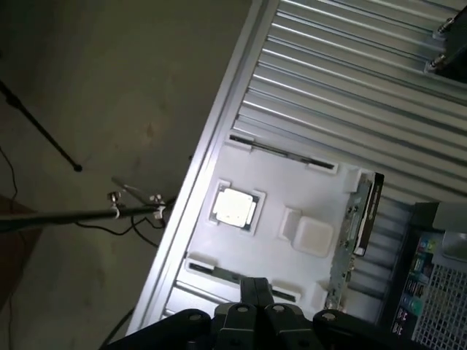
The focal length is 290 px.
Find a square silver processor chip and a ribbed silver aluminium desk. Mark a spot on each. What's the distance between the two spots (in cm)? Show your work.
Square silver processor chip: at (233, 206), depth ≈ 36.4 cm
Ribbed silver aluminium desk: at (350, 80), depth ≈ 39.2 cm
Offset across the image ≈ 23.4 cm
Depth offset = 39.2 - 36.4 = 2.8 cm
Total distance = √(offset across the image² + depth offset²) = √(23.4² + 2.8²) = 23.6 cm
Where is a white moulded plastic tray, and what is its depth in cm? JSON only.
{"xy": [292, 182], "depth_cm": 37.6}
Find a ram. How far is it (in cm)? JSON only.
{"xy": [350, 235], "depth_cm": 31.3}
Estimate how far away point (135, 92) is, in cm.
133.1
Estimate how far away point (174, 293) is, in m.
0.380
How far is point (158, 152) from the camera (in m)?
1.291
